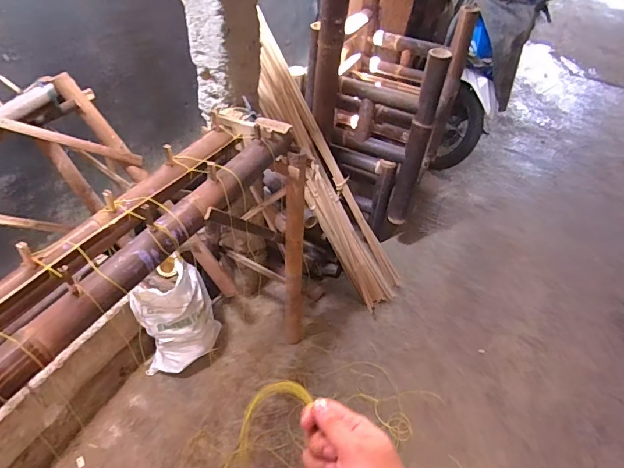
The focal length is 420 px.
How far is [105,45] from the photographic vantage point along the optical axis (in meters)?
1.575

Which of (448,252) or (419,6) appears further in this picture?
(419,6)

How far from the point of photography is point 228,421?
1.395 meters

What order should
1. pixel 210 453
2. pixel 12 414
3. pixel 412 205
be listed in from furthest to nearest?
pixel 412 205 > pixel 210 453 > pixel 12 414

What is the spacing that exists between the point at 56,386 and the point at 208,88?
1.007 metres

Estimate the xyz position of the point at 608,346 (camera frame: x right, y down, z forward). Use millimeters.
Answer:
(1238, 468, 1801)

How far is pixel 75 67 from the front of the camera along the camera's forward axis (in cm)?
152.2

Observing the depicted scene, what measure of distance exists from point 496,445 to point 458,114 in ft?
5.230

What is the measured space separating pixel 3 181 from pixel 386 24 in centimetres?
203.5

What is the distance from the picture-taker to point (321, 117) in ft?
5.518

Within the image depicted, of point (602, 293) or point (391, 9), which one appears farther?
point (391, 9)

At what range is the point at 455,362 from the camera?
1649 mm

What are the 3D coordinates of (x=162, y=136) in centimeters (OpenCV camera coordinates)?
(-68.7, -44.6, 192.1)

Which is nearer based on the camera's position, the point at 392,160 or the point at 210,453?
the point at 210,453

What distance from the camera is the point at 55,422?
1.312m

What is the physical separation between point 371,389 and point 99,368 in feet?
3.169

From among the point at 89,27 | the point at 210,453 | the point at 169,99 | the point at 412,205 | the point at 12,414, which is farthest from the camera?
the point at 412,205

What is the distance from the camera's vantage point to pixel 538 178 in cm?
246.4

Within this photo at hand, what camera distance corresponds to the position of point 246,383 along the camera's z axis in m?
1.549

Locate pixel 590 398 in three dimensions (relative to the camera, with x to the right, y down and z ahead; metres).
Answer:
(1.046, 0.618, 1.619)

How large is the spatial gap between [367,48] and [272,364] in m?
1.520

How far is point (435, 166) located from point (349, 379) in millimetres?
1516

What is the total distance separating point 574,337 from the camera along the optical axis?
5.932ft
